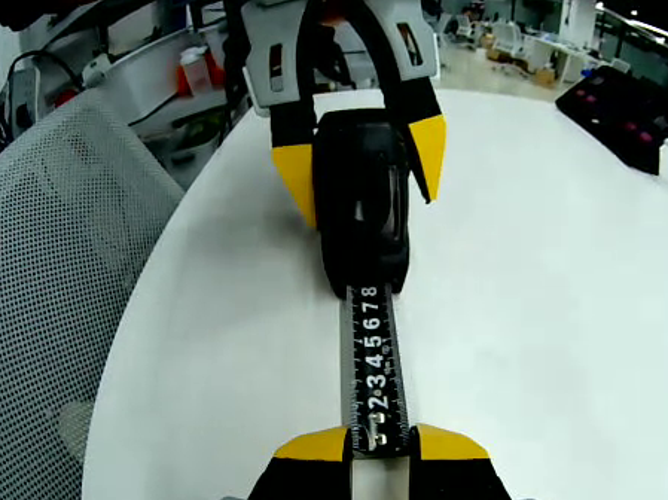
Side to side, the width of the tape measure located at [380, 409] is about 0.022m.
